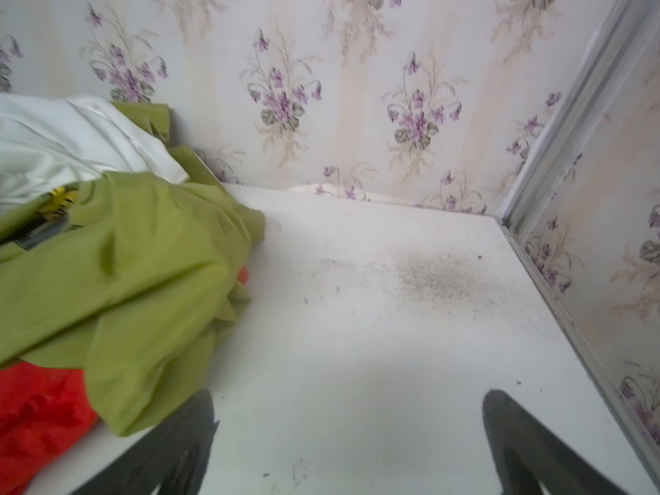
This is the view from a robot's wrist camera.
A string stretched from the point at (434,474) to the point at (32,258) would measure 12 inches.
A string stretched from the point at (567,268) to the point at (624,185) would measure 5 inches.
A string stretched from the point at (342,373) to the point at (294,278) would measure 5 inches.
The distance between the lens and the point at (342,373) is 10 inches.
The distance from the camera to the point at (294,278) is 13 inches.
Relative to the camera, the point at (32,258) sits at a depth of 8 inches.
